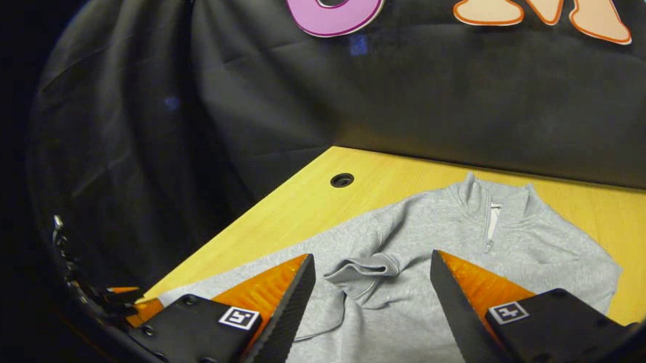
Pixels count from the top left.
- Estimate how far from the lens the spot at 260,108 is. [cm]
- 65.8cm
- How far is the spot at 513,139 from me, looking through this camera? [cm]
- 32.1cm
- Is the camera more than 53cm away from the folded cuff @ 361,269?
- no
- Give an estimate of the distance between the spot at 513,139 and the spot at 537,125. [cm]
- 6.1cm
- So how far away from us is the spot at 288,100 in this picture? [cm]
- 60.8cm
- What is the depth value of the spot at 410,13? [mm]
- 281mm
